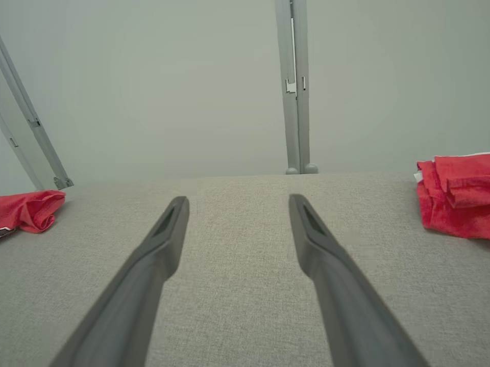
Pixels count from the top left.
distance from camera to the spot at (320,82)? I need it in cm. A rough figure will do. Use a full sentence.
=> The distance between the lens and the spot at (320,82) is 67 cm.
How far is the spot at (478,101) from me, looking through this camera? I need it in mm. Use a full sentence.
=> In this image, the depth of the spot at (478,101) is roughly 617 mm.
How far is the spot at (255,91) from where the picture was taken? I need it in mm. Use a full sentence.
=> The spot at (255,91) has a depth from the camera of 700 mm.
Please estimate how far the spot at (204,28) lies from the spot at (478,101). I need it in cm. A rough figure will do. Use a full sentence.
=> The vector from the spot at (204,28) to the spot at (478,101) has a length of 70 cm.
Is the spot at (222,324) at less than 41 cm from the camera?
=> yep
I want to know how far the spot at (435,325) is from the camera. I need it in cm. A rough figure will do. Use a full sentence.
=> From the lens, the spot at (435,325) is about 21 cm away.
